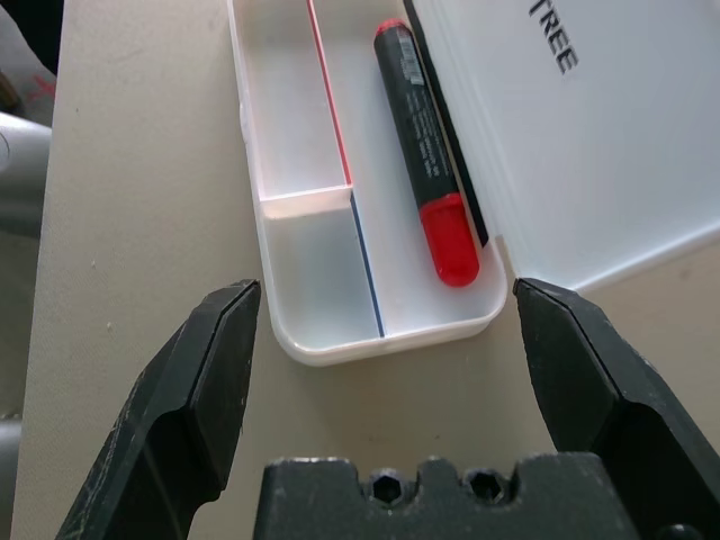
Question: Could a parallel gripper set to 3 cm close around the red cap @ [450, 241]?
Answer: yes

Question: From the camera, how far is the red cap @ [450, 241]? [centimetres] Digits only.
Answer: 16.9

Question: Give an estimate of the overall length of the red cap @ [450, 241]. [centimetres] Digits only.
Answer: 3.5

